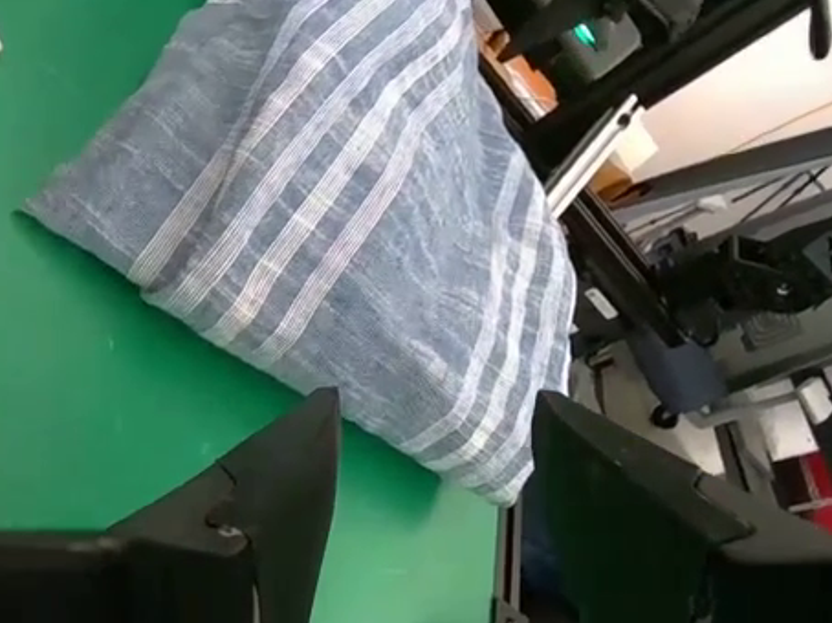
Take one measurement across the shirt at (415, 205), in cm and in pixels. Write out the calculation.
Physical size ≈ 20.5 cm
Opposite edges: (159, 57), (574, 298)
Size in the image = √((574 - 159)² + (298 - 57)²) = 480 px
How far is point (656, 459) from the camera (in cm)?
7.6
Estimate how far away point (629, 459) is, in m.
0.076
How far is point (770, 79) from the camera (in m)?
2.555
